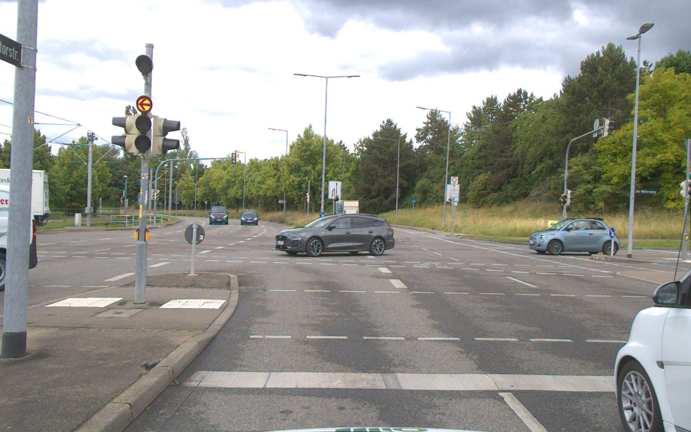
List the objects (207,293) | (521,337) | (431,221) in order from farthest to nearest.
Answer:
1. (431,221)
2. (207,293)
3. (521,337)

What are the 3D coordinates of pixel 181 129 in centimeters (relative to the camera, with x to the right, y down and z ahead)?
(-266, -123, 909)

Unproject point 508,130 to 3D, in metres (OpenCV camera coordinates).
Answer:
(19.25, -9.55, 70.95)

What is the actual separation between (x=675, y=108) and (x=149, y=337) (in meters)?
51.5

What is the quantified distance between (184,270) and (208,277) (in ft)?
8.78

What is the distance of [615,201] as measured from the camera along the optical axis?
5135 cm

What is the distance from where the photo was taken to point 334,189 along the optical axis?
54607 mm

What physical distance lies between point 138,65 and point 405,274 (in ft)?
27.2

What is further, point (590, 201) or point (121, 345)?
point (590, 201)

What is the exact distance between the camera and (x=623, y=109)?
2250 inches

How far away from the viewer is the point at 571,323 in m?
8.31

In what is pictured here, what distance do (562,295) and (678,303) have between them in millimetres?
8125

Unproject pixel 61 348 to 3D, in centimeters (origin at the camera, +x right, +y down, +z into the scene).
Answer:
(-284, 127, 570)

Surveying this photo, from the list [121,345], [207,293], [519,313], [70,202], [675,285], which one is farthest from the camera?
[70,202]

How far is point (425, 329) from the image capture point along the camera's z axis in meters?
7.71

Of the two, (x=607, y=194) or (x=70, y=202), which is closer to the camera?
(x=607, y=194)

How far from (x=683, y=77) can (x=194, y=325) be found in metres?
54.0

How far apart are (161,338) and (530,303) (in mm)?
6404

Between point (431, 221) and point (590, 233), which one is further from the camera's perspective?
point (431, 221)

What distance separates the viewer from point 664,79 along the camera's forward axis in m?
50.5

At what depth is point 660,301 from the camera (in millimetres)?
3637

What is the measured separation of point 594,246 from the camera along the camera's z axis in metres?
24.3

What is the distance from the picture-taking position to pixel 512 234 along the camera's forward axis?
41260 millimetres
